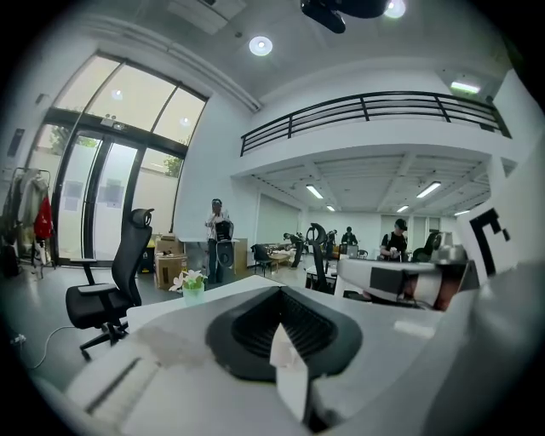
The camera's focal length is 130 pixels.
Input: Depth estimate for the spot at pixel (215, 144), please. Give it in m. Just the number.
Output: 2.71
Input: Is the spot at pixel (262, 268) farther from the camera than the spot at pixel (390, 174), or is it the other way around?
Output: spot at pixel (262, 268)
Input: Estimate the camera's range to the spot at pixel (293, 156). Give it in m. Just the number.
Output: 2.08
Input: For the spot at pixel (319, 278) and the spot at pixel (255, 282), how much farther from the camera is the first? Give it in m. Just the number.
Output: 0.18
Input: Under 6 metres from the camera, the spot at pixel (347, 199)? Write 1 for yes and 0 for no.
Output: 1
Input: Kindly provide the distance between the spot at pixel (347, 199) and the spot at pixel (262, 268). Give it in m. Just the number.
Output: 3.93
